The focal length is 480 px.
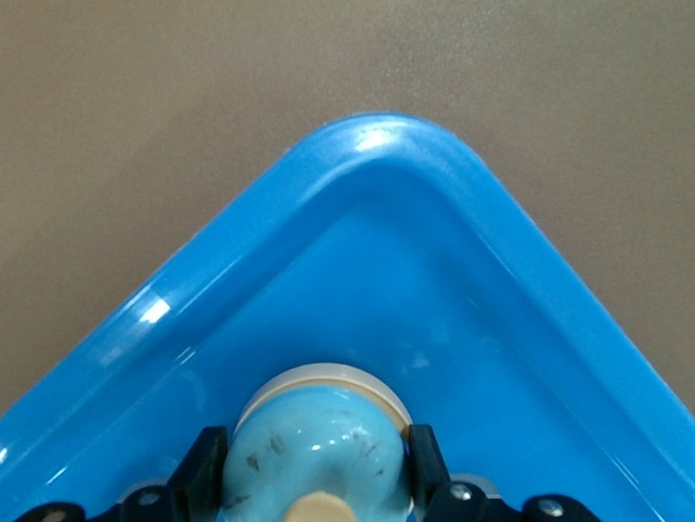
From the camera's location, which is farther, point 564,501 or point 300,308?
point 300,308

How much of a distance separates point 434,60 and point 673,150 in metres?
0.09

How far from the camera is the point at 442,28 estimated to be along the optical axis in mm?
160

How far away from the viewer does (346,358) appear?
0.17 m

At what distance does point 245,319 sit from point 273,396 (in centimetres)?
3.2

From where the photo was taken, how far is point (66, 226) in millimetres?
166

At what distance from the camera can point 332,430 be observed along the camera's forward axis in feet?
0.41

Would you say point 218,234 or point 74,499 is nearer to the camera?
point 218,234

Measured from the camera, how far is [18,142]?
163 millimetres

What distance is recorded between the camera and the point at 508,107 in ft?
0.53

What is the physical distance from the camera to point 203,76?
0.16 meters

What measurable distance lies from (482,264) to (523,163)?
4.4cm

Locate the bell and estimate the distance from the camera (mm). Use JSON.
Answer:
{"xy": [311, 471], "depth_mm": 122}

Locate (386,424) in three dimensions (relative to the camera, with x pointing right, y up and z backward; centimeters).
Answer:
(1.1, -4.7, -13.4)

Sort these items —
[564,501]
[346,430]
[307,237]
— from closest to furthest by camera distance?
1. [564,501]
2. [346,430]
3. [307,237]

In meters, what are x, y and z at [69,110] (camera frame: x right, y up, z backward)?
(-0.096, 0.051, -0.163)

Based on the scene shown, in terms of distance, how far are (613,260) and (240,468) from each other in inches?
5.56

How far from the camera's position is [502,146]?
0.534ft
